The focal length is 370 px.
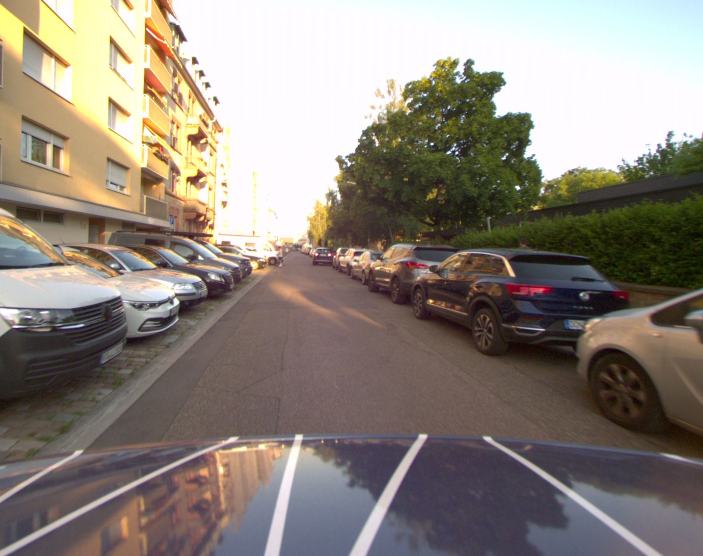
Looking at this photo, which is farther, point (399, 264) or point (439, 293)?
point (399, 264)

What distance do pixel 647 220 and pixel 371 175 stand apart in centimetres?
1379

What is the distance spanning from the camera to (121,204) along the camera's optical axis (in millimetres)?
16300

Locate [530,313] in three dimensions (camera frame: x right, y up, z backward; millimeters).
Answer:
(2172, -416, -5005)

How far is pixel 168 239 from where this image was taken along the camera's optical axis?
11815 mm

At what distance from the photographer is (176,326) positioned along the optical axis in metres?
6.68

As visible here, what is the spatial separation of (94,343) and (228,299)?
788cm

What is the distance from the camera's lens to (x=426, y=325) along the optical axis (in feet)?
26.2

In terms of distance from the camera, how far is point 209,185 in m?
31.3

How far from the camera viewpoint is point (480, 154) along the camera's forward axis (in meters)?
18.4

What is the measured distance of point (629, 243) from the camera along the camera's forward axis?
32.0 ft

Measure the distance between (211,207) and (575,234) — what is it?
3010 centimetres

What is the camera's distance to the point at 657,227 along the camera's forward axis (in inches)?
354

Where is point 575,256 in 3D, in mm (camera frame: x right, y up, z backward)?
(6252, 675, -11465)

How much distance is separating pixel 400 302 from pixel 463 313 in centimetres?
398

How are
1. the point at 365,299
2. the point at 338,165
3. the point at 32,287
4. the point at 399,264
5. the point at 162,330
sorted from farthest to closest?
the point at 338,165, the point at 365,299, the point at 399,264, the point at 162,330, the point at 32,287

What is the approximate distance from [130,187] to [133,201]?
811 millimetres

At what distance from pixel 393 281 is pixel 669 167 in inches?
1936

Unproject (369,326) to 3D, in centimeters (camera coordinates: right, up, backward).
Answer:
(31, -99, -793)

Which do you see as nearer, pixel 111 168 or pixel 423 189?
pixel 111 168

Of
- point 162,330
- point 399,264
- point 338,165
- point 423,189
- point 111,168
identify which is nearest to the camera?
point 162,330

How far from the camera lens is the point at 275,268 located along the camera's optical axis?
27668 mm

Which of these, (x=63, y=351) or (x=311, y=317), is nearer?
(x=63, y=351)
